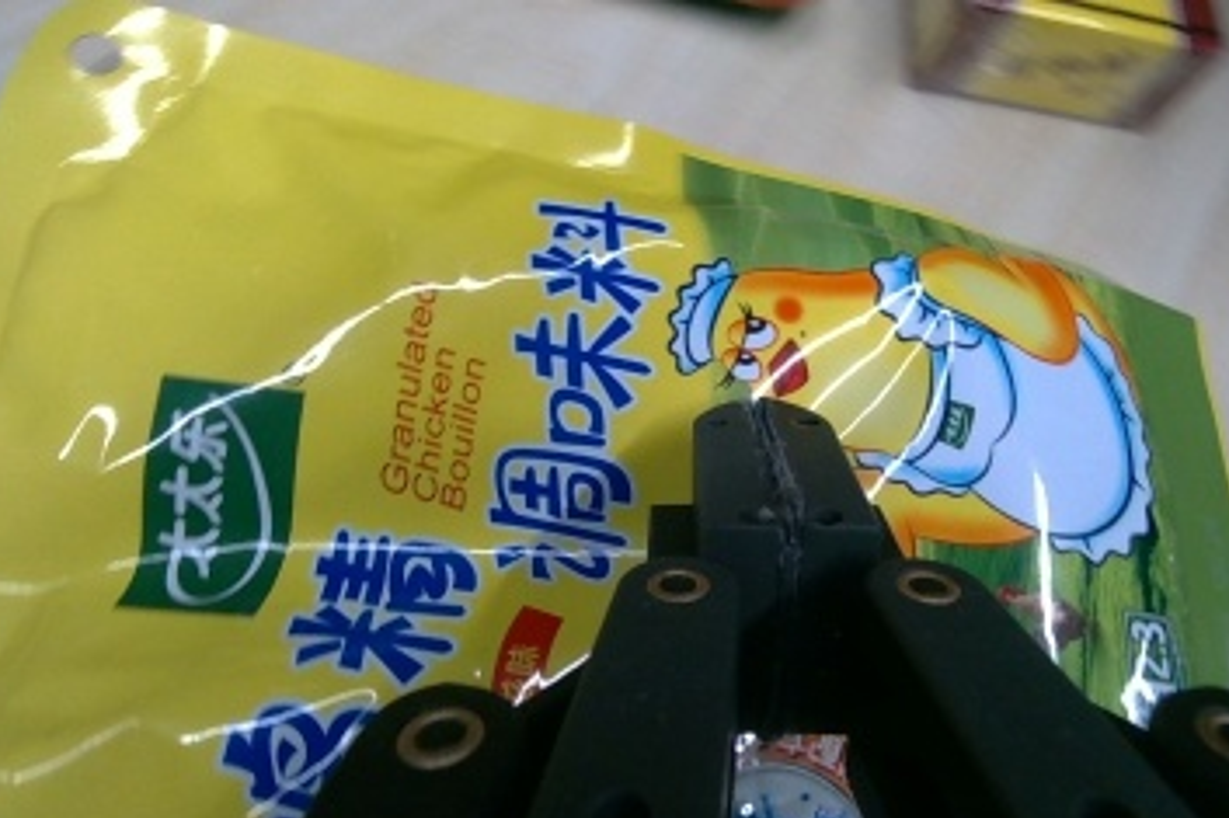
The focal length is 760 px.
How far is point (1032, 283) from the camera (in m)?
0.12
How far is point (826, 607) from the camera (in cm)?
7.5
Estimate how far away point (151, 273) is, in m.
0.10
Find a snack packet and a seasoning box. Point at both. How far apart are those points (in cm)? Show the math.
Snack packet: at (367, 304), depth ≈ 9.5 cm
Seasoning box: at (1098, 60), depth ≈ 15.6 cm
Offset across the image ≈ 14.0 cm
Depth offset = 15.6 - 9.5 = 6.1 cm
Distance = √(offset across the image² + depth offset²) = √(14.0² + 6.1²) = 15.3 cm
